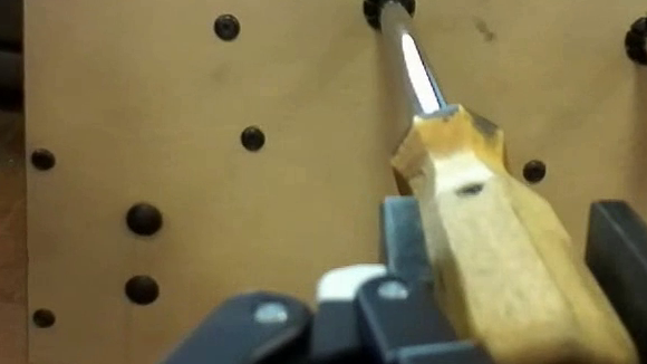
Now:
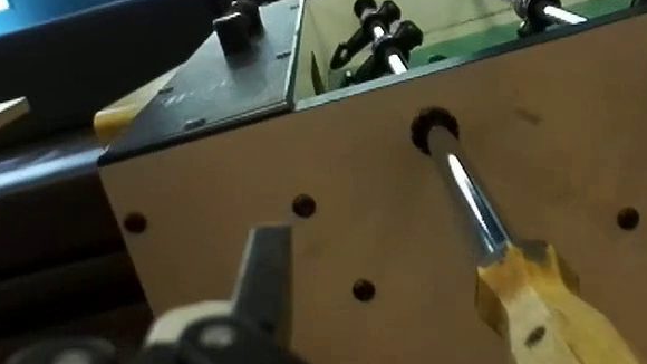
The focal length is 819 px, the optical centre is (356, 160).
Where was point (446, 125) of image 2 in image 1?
[404, 4]
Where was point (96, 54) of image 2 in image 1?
out of view
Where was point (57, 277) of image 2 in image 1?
out of view
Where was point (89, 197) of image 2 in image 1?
out of view
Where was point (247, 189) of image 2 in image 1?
out of view
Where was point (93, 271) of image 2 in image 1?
out of view
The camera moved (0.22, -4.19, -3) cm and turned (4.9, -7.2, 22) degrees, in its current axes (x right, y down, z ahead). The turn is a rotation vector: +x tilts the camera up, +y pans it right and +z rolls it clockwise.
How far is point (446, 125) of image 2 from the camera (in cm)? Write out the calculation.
Same point in image 1: (404, 4)
Lens distortion: small
Corrected for the turn = (404, 4) rotated by (-4.9, 7.2, -22) degrees = (456, 47)
Shift in y = 47 - 125 = -78 px
Pixels from centre = 47 - 160 = -113 px
Depth = (focal length * move down - pixels from centre * move ahead) / shift = (819 * (-4.19) - (-113) * (-3)) / (-78) = (-3431.61 - 339) / (-78) = -3770.61 / (-78) = 48.3 cm
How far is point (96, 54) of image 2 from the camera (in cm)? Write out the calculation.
Same point in image 1: out of view, so can't triangulate
Estimated depth ~ 297.3 cm
